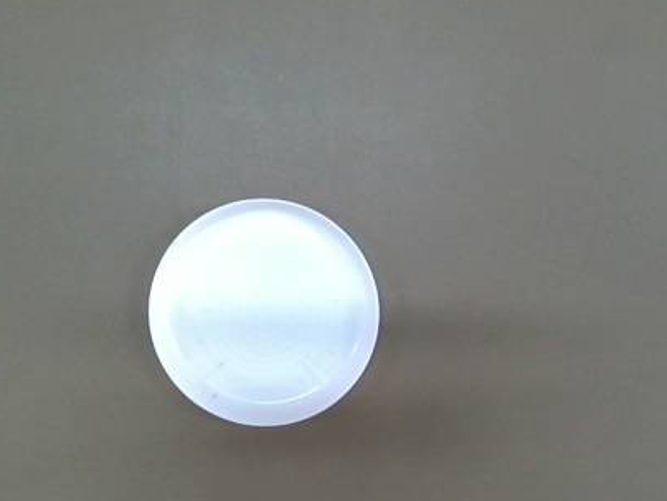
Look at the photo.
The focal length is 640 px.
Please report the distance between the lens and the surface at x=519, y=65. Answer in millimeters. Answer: Approx. 523 mm
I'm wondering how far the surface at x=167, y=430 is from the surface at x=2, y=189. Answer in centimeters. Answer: Approx. 23.8 cm
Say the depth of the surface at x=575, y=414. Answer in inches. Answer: Approx. 21.4 in
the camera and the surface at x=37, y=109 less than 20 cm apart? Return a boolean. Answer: False
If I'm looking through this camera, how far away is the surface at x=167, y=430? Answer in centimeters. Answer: Approx. 53.2 cm
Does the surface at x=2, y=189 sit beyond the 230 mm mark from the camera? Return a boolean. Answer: True
